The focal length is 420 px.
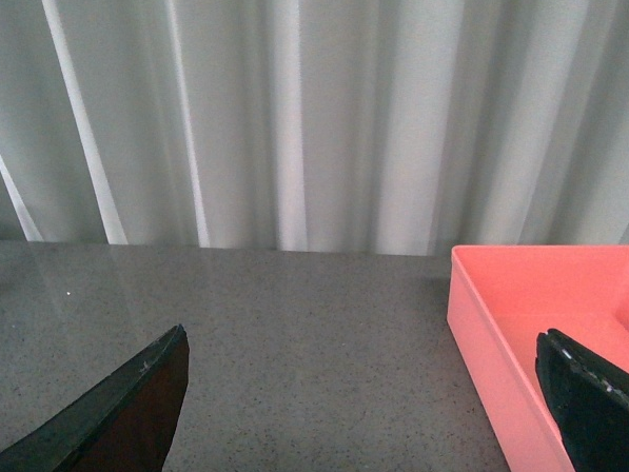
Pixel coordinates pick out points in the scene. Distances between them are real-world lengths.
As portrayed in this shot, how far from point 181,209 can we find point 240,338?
32.0cm

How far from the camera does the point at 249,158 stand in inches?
26.61

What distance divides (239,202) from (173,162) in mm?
130

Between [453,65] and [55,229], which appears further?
[55,229]

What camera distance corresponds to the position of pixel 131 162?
67.0 centimetres

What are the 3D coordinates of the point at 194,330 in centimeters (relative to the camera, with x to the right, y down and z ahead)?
(-15.3, 12.0, 53.3)

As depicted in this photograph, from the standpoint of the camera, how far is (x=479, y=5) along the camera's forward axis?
20.92 inches

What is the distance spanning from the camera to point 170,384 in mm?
88

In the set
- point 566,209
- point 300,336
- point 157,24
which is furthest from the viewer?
point 566,209

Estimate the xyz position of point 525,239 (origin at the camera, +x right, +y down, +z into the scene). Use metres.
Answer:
(0.342, 0.006, 0.673)

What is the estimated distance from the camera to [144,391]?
0.08 m

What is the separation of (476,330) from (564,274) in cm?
19.4

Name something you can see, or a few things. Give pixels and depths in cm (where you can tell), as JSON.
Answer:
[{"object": "pink bin", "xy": [552, 325]}, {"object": "desktop", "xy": [300, 346], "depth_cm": 50.6}]

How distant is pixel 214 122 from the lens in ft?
2.03

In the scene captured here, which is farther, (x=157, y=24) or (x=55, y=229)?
(x=55, y=229)

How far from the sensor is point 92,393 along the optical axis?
74 millimetres

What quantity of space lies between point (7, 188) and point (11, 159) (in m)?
0.05

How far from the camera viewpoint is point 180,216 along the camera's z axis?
752 millimetres
